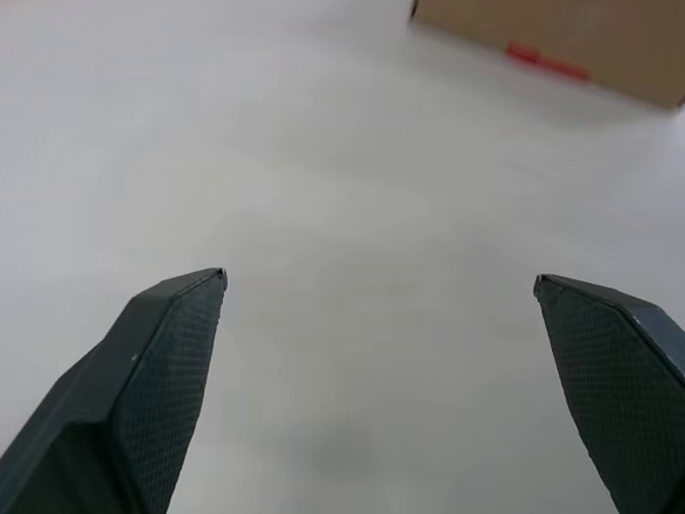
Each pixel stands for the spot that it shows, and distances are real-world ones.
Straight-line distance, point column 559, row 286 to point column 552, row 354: 0.7 inches.
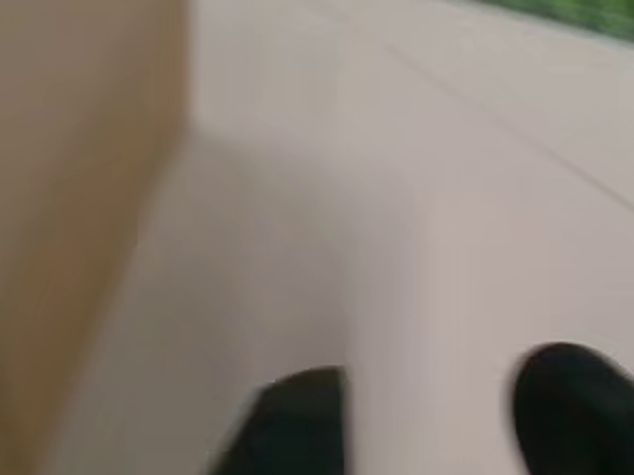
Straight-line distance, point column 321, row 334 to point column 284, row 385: 6.0 inches.
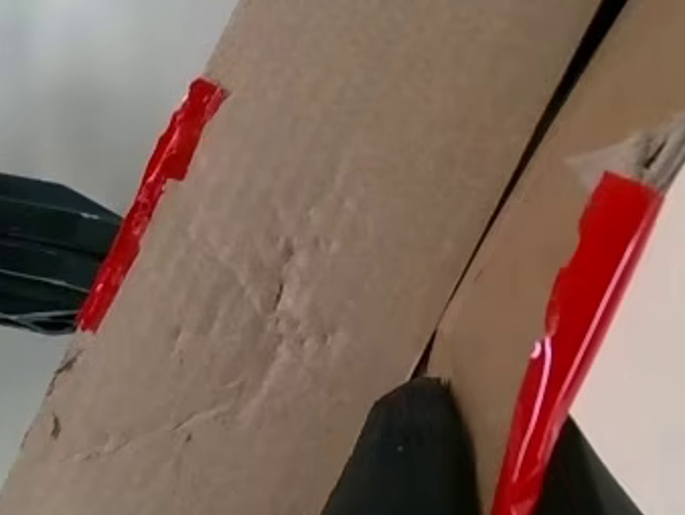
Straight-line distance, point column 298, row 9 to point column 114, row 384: 2.5 inches.
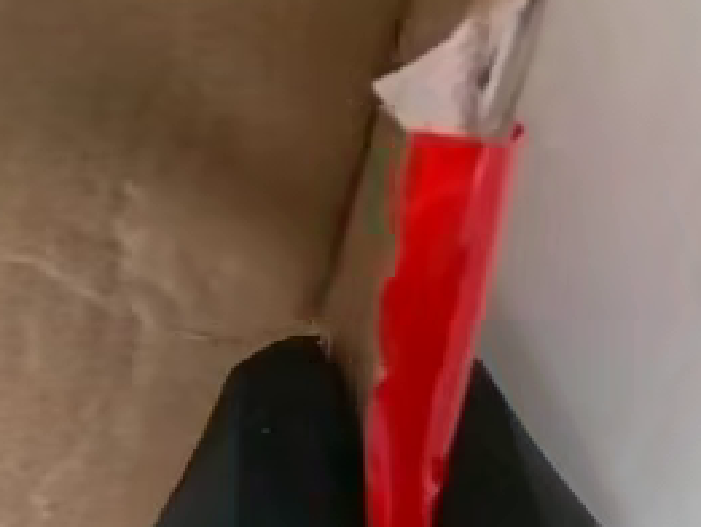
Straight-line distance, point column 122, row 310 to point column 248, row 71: 0.9 inches.
